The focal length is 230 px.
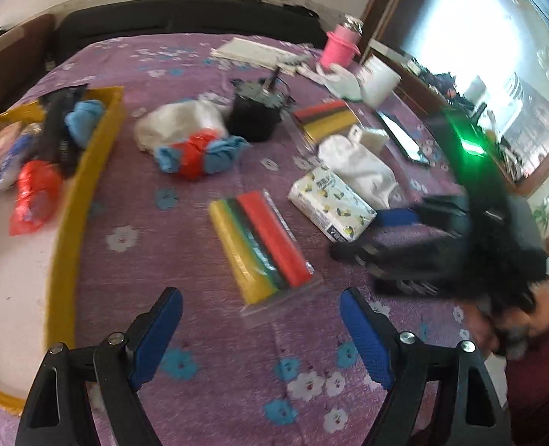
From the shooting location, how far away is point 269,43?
1.733ft

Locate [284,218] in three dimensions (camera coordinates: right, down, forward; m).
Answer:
(0.009, -0.004, 0.206)

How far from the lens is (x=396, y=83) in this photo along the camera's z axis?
0.40 m

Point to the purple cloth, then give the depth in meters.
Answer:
(195, 351), 0.125 meters

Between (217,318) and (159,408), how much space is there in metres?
0.08

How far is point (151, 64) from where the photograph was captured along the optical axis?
0.32m

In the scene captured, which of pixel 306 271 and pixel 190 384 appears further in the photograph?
pixel 306 271

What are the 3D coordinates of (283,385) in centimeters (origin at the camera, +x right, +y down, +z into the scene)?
(0.8, 10.8, 12.8)

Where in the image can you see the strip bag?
[259, 248]

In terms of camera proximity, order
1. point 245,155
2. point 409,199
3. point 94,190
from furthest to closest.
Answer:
point 409,199 > point 245,155 > point 94,190

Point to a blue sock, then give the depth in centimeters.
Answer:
(83,118), 15.0 centimeters

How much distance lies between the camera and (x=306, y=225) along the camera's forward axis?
20.9cm

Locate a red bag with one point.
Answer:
(34, 199)

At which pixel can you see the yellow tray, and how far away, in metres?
[85, 184], 0.133 metres

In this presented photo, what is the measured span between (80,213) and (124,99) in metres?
0.21

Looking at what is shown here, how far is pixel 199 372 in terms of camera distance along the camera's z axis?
4.64 inches

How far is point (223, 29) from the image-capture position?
3.435 ft

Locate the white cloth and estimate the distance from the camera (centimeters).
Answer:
[358, 165], 24.7 centimeters

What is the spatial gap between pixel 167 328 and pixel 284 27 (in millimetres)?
1705

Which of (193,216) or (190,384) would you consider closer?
(190,384)

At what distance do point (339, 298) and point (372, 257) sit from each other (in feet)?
0.19

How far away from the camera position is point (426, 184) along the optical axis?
1.135 feet

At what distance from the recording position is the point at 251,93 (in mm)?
222
